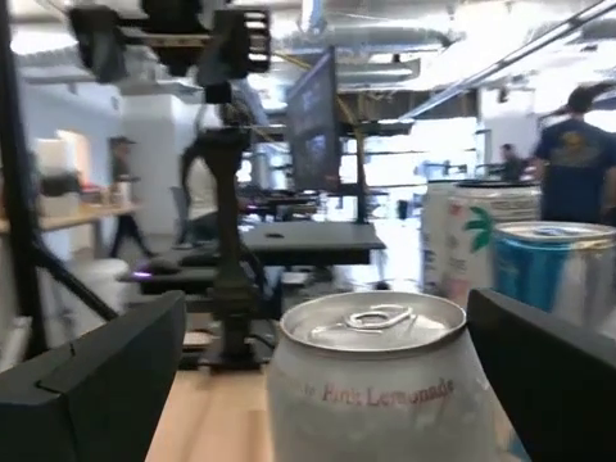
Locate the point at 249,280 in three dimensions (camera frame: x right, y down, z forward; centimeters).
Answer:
(-10.2, 8.5, 71.7)

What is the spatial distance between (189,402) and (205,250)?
2.562ft

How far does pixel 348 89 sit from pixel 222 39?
214.86 inches

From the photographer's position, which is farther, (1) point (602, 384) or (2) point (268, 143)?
(2) point (268, 143)

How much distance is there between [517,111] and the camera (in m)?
5.33

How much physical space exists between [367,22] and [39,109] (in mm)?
3902

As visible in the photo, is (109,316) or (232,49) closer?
(232,49)

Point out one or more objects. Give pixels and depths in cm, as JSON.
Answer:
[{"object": "can", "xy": [379, 372], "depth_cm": 10.9}]

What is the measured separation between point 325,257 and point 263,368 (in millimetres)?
446

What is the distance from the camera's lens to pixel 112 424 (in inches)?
2.77

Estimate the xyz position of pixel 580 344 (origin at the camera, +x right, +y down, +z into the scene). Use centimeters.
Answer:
(4.7, 2.0, 7.4)

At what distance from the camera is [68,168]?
259.7cm

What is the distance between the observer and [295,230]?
1.43 m

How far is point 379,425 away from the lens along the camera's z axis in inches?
4.20

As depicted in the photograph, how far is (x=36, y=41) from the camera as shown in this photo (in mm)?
3957

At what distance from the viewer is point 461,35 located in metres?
4.34

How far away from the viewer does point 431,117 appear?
18.155ft

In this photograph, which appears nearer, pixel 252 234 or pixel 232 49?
pixel 232 49
